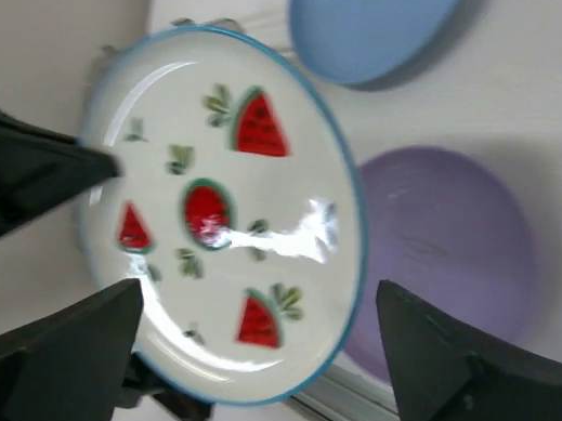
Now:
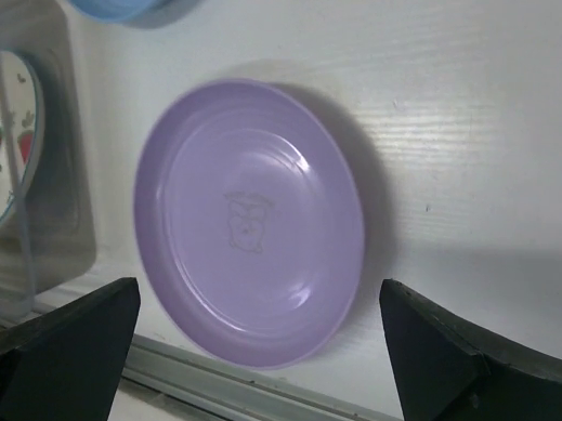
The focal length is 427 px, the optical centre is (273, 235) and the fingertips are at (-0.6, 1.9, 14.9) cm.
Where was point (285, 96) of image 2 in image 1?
[480, 167]
